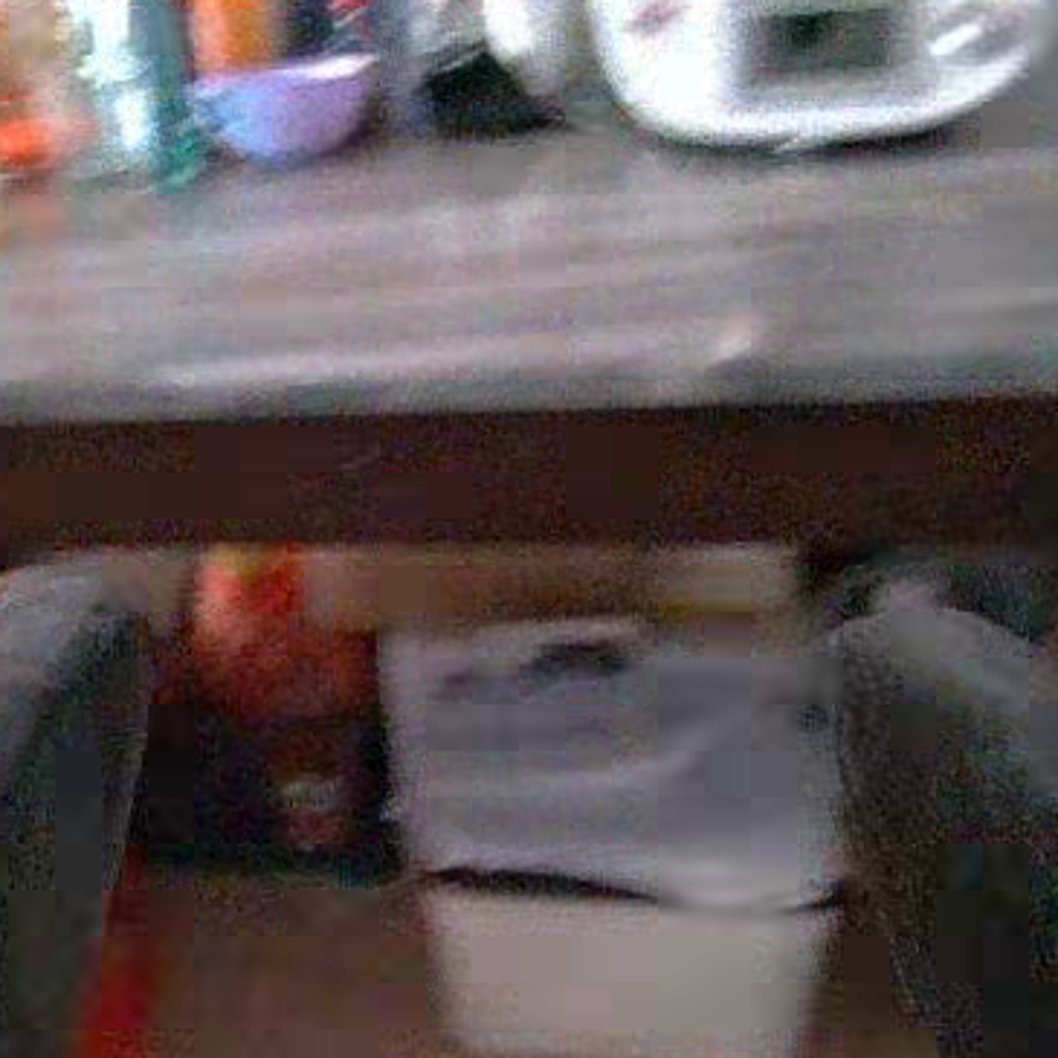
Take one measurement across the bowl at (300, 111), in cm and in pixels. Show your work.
Real span ≈ 12.6 cm
Edges: (207, 126), (370, 100)
Apparent span = √((370 - 207)² + (126 - 100)²) = 165 px
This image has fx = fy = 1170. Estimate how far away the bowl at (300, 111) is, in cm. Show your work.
Depth = focal length · real span / apparent span = 1170 · 12.6 / 165 = 89.3 cm
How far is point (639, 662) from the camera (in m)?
1.007
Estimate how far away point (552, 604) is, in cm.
102.5
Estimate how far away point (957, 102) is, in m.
0.693
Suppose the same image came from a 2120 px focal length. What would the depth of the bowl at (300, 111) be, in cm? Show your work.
Depth = focal length · real span / apparent span = 2120 · 12.6 / 165 = 161.9 cm
